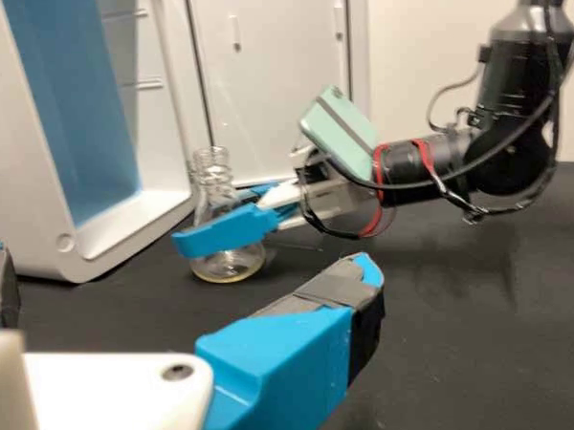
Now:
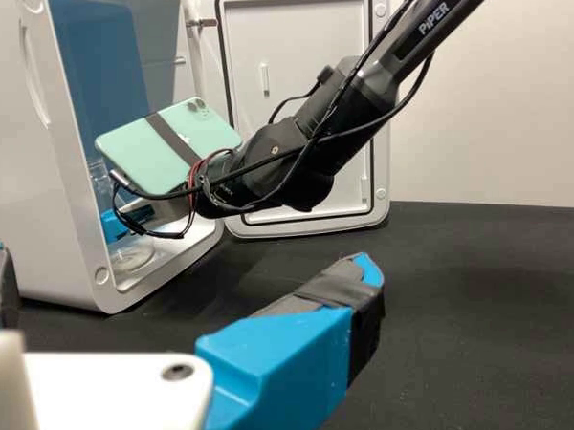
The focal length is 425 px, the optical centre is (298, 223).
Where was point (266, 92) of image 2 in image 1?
[237, 45]
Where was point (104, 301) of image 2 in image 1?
[70, 270]
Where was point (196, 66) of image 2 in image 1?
[159, 17]
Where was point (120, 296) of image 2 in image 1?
[87, 265]
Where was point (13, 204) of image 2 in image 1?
out of view
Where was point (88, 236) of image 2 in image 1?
[46, 201]
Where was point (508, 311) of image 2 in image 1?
[489, 265]
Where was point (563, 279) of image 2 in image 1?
[547, 232]
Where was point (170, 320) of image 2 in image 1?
[142, 287]
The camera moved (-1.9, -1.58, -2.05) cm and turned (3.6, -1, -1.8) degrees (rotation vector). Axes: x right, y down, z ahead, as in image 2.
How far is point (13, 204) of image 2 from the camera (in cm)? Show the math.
In image 1: out of view, so can't triangulate
Depth by eye ≈ 44.6 cm
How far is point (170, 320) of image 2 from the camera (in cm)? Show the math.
In image 1: (142, 287)
Lens distortion: small
Corrected for the turn = (142, 287) rotated by (-3.6, 1, 1.8) degrees = (146, 309)
Disparity in x = 146 - 170 = -24 px
Pixels from centre = 146 - 298 = -152 px
Depth = (focal length · move right - pixels from centre · move ahead) / disparity = (425 · (-1.9) - (-152) · (-2.05)) / (-24) = (-807.5 - 311.6) / (-24) = -1119.1 / (-24) = 46.6 cm
